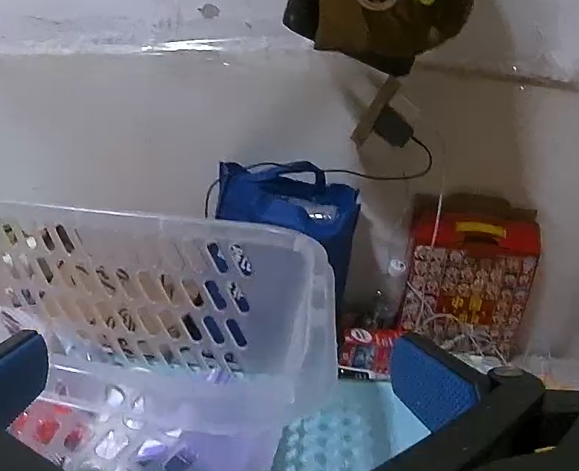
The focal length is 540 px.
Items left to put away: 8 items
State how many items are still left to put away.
8 items
From the viewpoint of this shot, is the spot near (329,442) under 10 cm away?
No.
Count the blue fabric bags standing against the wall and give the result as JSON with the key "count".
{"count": 1}
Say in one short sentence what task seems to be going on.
The gripper seems to be handling or approaching a white plastic basket.
Where along the depth axis is pixel (270,398), counting from the camera? Answer in cm.
Around 19.3 cm.
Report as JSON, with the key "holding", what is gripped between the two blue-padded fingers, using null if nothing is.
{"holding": null}
